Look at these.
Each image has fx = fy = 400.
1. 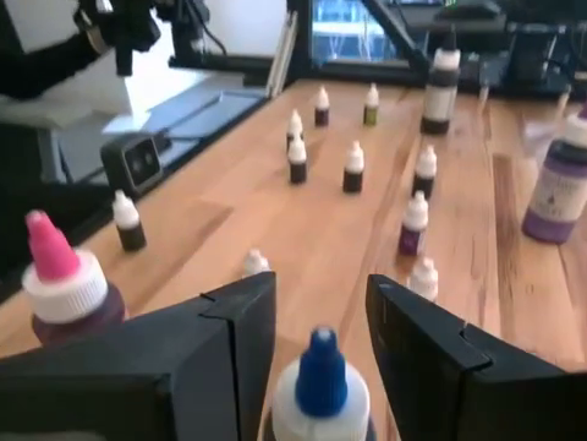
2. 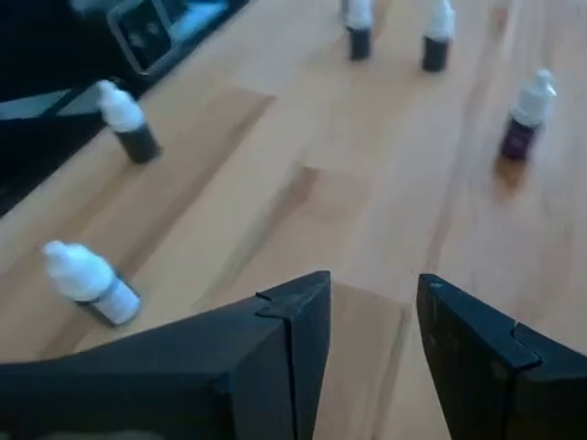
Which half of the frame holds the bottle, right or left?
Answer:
left
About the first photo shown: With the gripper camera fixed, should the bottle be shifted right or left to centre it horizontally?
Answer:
right
